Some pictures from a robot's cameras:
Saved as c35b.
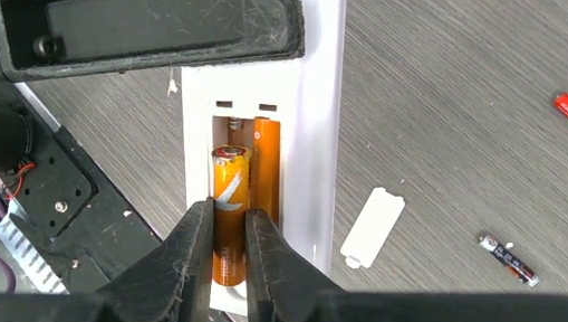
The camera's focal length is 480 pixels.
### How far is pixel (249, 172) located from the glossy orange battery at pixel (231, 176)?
Around 0.4 inches.

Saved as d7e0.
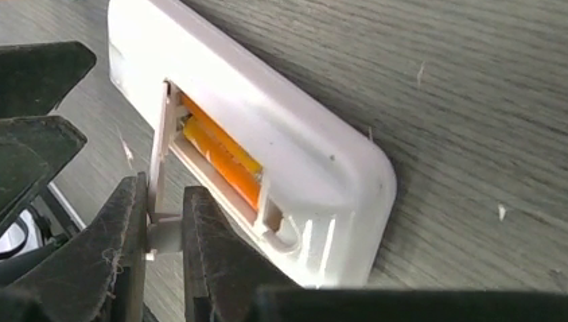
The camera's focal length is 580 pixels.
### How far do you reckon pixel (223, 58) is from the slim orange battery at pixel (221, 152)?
Around 1.1 inches.

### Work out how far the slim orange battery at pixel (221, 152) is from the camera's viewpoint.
Around 6.7 inches.

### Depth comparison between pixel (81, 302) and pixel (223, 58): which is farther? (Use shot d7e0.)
Pixel (223, 58).

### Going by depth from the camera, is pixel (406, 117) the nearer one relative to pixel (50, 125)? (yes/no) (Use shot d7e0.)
Yes.

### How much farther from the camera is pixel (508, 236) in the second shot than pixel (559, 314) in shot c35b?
3.6 inches.

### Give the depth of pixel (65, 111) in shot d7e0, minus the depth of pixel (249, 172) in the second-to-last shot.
8.1 inches.

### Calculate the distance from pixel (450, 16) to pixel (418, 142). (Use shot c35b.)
Around 3.5 inches.

